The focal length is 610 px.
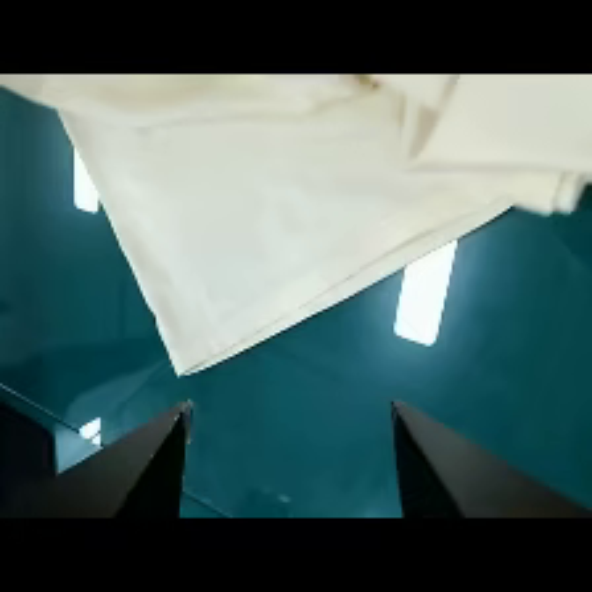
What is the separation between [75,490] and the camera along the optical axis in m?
0.11

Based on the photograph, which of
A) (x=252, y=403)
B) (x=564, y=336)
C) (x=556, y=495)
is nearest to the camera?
(x=556, y=495)

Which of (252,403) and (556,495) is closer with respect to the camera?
(556,495)

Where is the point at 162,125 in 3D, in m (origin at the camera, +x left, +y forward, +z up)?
(0.059, 0.380, 0.128)

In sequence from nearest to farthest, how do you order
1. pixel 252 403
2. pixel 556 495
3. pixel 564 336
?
pixel 556 495 < pixel 564 336 < pixel 252 403

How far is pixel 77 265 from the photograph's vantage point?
0.47m

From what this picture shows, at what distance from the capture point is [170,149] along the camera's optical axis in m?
0.38

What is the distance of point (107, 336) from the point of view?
0.47m

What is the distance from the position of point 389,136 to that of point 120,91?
0.17m

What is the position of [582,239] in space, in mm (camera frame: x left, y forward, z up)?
(-144, 269, 40)

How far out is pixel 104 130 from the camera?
41.1 centimetres

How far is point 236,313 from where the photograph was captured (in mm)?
390

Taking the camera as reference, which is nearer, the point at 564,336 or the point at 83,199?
the point at 564,336

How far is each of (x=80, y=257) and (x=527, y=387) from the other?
324mm

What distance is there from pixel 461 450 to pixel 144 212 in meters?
0.32

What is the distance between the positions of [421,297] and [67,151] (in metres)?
0.28

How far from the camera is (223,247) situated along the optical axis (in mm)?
382

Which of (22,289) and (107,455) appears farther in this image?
(22,289)

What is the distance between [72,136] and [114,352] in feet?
0.53

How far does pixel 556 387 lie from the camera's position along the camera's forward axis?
29.1 centimetres

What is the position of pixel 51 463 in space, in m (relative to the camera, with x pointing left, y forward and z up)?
(0.188, 0.555, -0.124)

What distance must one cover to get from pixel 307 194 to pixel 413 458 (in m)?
0.21

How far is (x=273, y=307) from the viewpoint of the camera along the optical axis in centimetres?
37.3
